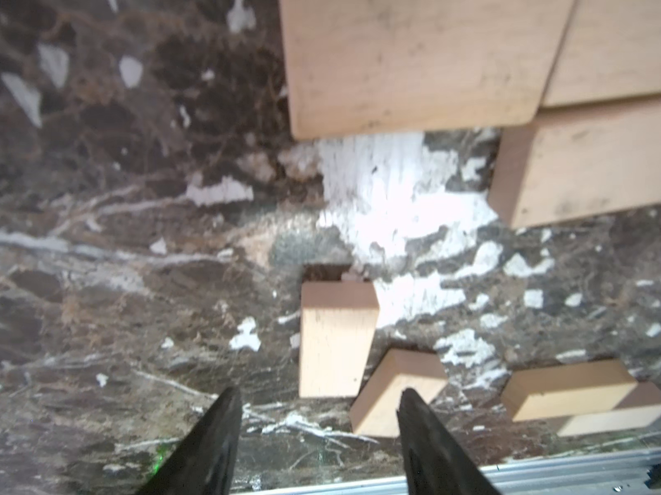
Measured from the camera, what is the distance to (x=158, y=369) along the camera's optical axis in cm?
13.4

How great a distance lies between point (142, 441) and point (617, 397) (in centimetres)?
28.6

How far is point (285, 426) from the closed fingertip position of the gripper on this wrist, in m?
0.106

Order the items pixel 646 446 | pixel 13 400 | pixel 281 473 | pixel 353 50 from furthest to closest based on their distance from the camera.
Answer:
pixel 646 446 > pixel 281 473 > pixel 13 400 > pixel 353 50

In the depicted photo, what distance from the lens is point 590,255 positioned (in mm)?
119

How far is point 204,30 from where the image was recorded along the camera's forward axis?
6.5cm

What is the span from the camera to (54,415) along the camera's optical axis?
149 mm

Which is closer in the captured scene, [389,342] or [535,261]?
[535,261]

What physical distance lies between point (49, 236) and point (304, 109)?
0.096 meters

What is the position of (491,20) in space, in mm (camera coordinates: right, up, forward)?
(32, 43, 57)

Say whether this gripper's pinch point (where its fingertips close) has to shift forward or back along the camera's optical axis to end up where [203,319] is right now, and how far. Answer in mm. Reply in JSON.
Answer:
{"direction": "forward", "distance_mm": 23}

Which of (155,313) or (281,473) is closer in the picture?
(155,313)

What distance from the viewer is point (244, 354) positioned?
13.4cm

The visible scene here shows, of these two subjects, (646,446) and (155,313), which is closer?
(155,313)

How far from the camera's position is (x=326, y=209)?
94 mm

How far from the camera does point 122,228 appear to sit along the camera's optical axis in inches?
3.56

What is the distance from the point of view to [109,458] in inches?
7.25

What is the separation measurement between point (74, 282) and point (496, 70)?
5.78 inches

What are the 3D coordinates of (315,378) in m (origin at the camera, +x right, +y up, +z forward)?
(-0.007, -0.055, 0.125)

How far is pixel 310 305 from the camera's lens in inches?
3.98

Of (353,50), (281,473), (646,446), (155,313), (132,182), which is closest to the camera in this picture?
(353,50)

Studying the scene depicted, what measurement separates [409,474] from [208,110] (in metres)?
0.118

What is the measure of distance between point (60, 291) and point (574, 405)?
260 mm

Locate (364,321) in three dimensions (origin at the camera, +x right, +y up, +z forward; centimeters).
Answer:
(1.3, -2.6, 10.6)

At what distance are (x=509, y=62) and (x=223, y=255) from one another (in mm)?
96

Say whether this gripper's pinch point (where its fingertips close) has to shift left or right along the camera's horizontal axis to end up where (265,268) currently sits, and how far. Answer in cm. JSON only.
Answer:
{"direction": "left", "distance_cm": 2.1}

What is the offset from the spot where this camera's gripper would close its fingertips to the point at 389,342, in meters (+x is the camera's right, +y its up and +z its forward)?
(0.033, 0.006, 0.045)
